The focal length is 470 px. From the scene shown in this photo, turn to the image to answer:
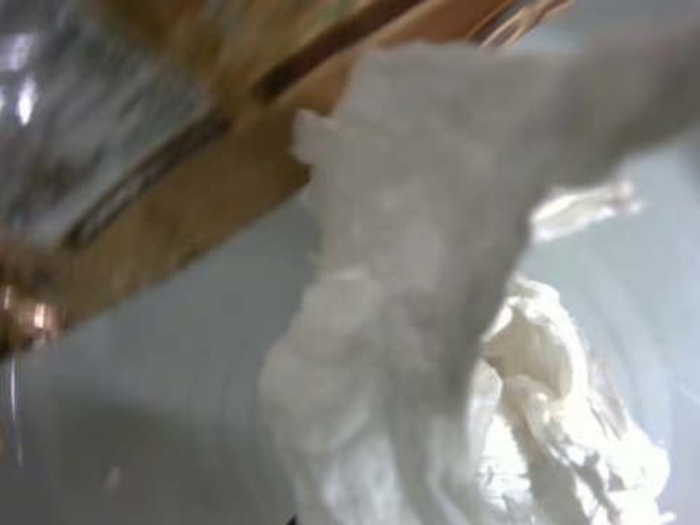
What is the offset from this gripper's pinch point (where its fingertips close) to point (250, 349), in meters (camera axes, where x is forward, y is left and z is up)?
(0.007, 0.029, 0.016)

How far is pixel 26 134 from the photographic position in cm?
8.8

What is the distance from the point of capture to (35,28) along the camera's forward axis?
0.082 meters

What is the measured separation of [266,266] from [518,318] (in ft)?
0.166

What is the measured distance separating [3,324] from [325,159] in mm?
74

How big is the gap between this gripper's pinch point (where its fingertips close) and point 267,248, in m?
0.045

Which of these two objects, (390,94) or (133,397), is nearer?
(390,94)

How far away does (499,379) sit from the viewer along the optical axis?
0.290 ft

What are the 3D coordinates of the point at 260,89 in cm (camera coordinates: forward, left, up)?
(8.7, 1.6, 3.1)

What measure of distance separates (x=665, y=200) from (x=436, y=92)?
47 mm

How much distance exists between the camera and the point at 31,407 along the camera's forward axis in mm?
111

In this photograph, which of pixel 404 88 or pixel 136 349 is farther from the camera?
pixel 136 349

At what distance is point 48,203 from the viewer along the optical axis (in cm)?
9.3

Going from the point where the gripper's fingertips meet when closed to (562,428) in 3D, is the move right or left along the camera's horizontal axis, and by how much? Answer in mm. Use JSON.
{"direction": "right", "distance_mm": 32}

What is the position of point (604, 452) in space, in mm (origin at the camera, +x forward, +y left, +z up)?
(86, -49, -37)

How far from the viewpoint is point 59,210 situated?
3.69 inches

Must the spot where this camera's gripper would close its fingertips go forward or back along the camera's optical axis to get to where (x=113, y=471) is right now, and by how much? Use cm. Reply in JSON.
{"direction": "forward", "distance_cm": 1.8}

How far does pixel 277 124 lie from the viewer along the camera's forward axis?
0.090m

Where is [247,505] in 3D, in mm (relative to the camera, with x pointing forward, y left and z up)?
(109, 23, -55)

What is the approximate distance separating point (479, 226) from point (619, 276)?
0.105ft

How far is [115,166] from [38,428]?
0.064 meters

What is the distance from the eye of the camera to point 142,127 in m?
0.089

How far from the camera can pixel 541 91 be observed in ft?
0.248

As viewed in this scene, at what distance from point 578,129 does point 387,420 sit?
58 mm
